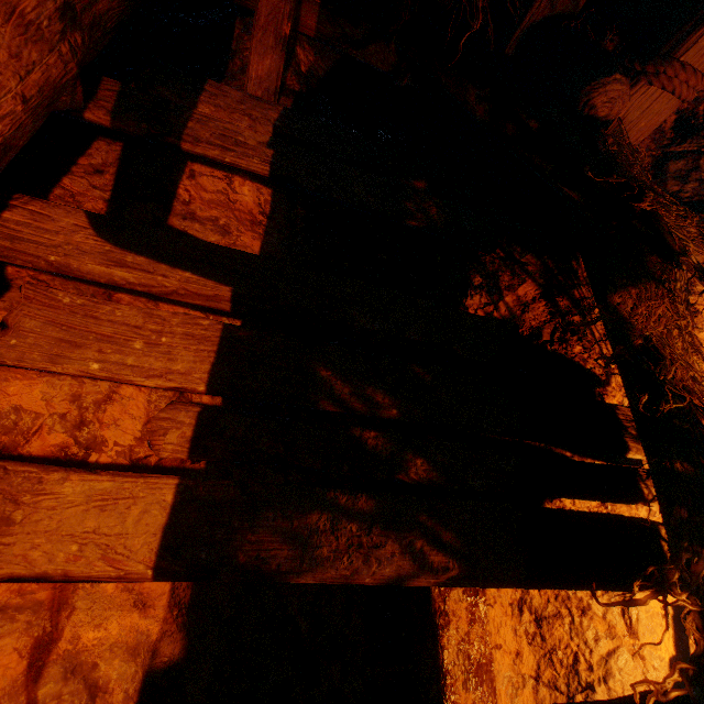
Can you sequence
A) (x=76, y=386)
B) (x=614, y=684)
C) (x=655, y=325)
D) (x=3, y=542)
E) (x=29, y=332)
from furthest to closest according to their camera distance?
(x=614, y=684), (x=655, y=325), (x=76, y=386), (x=29, y=332), (x=3, y=542)

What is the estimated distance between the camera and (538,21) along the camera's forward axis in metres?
2.06

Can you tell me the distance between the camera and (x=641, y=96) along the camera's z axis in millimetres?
1953

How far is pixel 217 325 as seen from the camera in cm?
117

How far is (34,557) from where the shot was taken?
0.79 metres

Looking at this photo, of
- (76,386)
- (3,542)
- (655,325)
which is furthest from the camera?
(655,325)

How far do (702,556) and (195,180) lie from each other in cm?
220

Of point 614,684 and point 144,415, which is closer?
point 144,415

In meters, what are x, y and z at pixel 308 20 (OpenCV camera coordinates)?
(-0.23, -1.77, 1.88)

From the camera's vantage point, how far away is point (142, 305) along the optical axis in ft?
4.25

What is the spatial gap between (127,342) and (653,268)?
2186 mm

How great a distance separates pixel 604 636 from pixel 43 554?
7.26ft

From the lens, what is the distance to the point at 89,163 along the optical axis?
144 centimetres

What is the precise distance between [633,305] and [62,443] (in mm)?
2123

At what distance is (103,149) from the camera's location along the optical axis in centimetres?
149

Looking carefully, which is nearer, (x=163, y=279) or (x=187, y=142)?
(x=163, y=279)

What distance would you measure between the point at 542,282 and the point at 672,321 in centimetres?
74

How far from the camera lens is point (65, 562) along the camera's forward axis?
80 centimetres

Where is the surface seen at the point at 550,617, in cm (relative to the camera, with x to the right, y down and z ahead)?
(94, 126, 167)

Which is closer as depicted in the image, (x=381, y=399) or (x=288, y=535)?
(x=288, y=535)

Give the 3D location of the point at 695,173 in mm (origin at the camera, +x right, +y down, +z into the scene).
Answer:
(2384, -1240, 2441)

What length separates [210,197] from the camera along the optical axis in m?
1.58

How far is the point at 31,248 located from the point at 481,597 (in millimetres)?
2176
